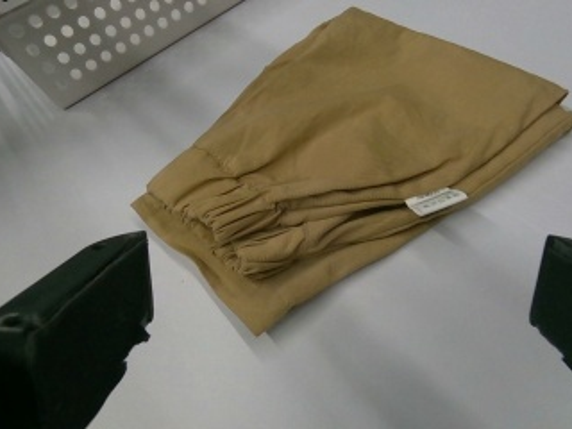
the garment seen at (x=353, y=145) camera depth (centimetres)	22.1
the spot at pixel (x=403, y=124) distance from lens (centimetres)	23.1
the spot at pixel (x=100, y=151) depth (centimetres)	30.9
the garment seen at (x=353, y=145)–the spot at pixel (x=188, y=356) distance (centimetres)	14.4
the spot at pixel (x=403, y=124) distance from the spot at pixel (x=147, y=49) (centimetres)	26.0
